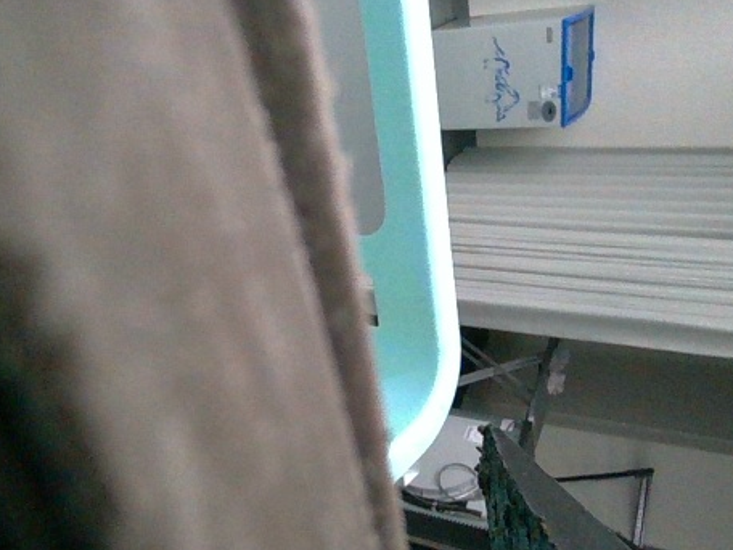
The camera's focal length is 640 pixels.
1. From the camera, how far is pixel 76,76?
Approximately 5.5 centimeters.
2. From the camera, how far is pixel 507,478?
Approximately 8.6 centimeters.
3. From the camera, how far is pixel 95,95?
Approximately 5.6 centimeters.
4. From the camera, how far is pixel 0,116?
Approximately 5.1 centimeters.
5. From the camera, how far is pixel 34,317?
Approximately 5.2 centimeters.
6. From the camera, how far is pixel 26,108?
Approximately 5.2 centimeters.
